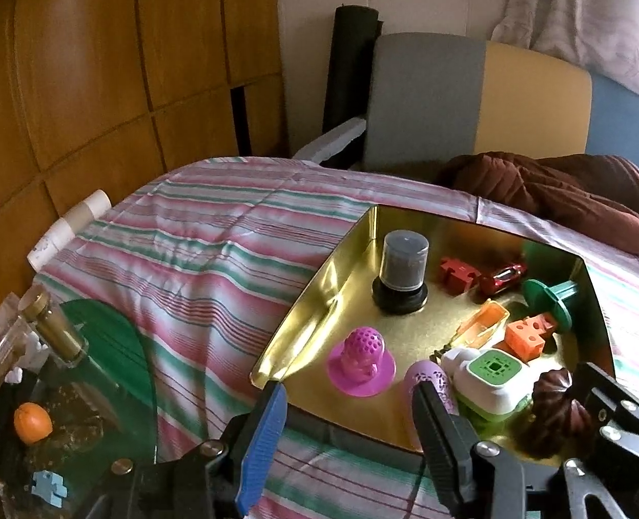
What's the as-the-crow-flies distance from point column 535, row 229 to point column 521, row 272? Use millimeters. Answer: about 180 mm
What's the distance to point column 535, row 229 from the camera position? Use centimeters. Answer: about 42.7 cm
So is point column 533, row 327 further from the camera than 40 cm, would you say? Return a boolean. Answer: false
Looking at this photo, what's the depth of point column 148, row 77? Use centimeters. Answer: about 72.6 cm
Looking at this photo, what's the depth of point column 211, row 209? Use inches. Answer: about 21.4 in
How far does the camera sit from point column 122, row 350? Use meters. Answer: about 0.300 m
